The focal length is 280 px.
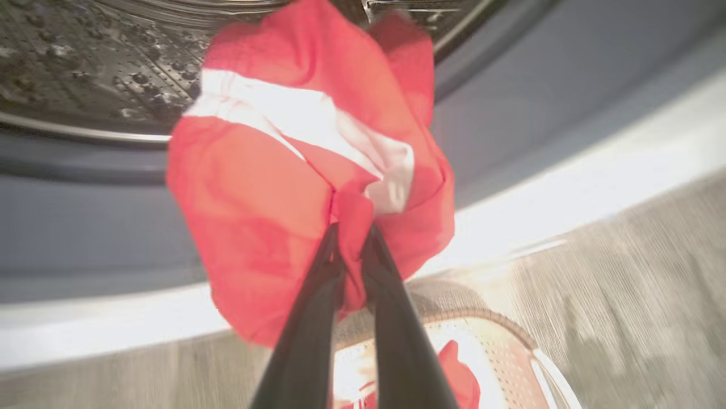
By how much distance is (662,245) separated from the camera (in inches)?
18.89

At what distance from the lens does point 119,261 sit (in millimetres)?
137

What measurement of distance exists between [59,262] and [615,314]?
663 mm

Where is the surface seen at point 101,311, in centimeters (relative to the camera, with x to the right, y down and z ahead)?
(-17.4, 6.3, 17.7)

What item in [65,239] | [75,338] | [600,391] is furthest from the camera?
[600,391]

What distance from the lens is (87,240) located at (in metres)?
0.132

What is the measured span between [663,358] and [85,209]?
73.0 cm

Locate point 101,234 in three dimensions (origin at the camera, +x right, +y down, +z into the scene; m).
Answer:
(-0.133, 0.009, 0.136)

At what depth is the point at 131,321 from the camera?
0.189 meters

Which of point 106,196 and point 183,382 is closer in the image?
point 106,196

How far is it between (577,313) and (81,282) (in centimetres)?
60.0

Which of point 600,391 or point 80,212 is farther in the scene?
point 600,391

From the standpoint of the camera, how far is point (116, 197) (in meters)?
0.144

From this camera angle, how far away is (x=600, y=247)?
0.481 m

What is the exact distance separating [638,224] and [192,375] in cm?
82.2

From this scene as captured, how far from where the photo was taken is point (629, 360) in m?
0.420

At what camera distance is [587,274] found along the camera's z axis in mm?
467

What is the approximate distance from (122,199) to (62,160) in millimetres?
41

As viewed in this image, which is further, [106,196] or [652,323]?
[652,323]

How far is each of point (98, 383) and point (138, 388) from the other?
7.5 cm

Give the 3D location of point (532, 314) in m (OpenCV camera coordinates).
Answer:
(0.276, 0.161, 0.447)

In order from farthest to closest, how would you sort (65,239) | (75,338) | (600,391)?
(600,391) > (75,338) > (65,239)

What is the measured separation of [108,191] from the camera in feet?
0.473
